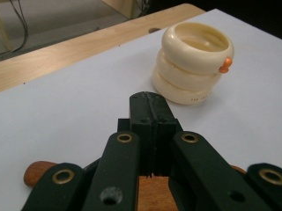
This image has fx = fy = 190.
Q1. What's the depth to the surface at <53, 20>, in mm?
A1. 1754

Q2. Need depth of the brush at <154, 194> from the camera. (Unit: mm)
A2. 218

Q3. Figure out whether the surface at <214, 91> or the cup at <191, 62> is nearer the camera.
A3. cup at <191, 62>

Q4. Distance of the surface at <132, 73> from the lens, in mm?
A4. 349

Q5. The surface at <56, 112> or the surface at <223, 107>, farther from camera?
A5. surface at <223, 107>

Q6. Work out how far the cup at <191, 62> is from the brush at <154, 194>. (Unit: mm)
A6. 170

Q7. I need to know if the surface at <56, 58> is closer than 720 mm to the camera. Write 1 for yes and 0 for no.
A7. 1

